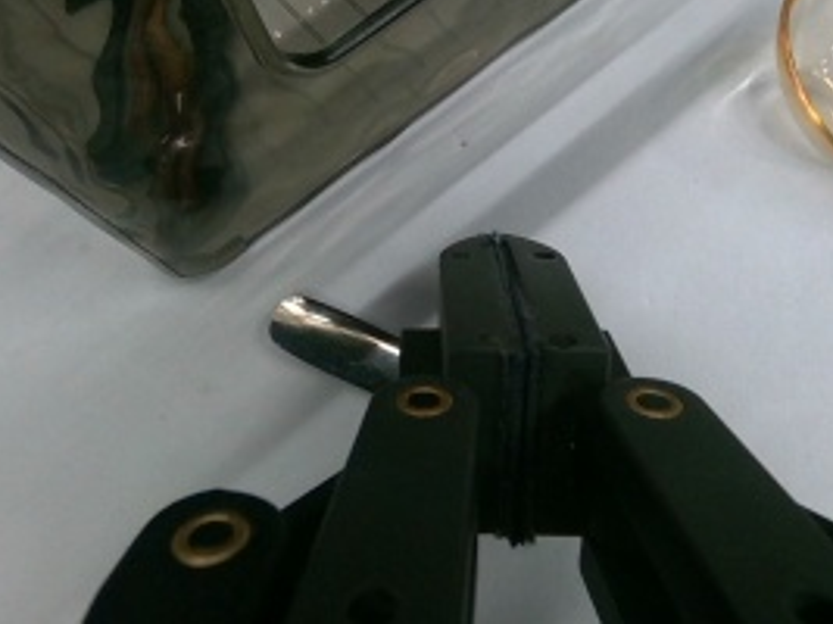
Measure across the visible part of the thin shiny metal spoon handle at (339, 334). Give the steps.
Actual span ≈ 1.0 cm
Edges: (324, 369), (348, 315)
Span in the image = √((348 − 324)² + (369 − 315)²) = 59 px
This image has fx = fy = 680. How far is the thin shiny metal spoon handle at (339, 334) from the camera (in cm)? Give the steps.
Depth = focal length × actual span ÷ span in the image = 680 × 1.0 ÷ 59 = 11.5 cm
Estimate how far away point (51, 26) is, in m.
0.07
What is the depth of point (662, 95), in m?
0.13
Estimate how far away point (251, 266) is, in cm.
12.4
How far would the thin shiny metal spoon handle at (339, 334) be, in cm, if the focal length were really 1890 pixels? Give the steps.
Depth = focal length × actual span ÷ span in the image = 1890 × 1.0 ÷ 59 = 32.0 cm
